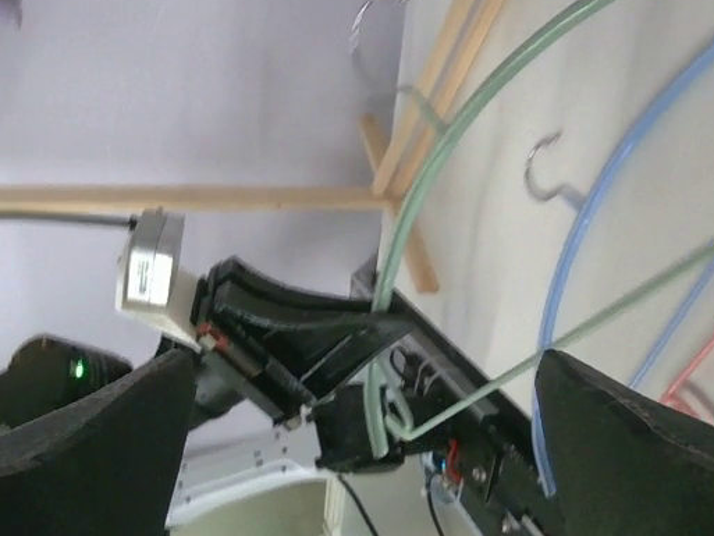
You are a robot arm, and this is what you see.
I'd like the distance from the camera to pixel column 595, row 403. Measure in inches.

4.3 in.

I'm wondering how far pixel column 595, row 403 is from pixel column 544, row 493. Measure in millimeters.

448 mm.

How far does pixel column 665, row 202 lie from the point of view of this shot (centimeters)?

38.3 cm.

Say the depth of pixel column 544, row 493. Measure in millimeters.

507 mm.

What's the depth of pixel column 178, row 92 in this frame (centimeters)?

72.7 cm.

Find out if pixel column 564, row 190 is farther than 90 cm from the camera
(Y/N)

N.

